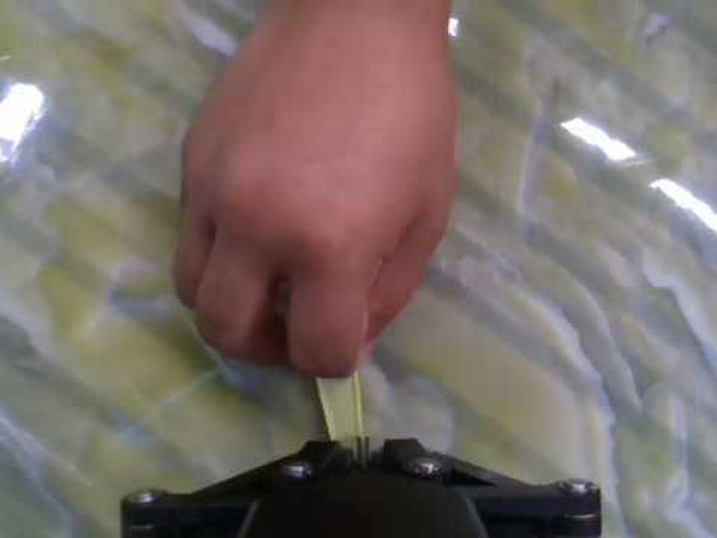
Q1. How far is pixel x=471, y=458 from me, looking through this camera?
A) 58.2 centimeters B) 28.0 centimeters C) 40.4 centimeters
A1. B

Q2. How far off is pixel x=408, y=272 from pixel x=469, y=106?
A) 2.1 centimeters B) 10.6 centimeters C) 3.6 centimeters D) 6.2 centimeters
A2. B

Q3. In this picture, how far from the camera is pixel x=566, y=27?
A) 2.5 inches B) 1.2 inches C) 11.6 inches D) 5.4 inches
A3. C

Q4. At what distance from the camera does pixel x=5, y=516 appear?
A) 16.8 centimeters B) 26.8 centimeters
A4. B

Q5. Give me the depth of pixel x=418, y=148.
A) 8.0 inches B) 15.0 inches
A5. A

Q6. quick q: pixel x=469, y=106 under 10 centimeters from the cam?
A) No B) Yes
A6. A

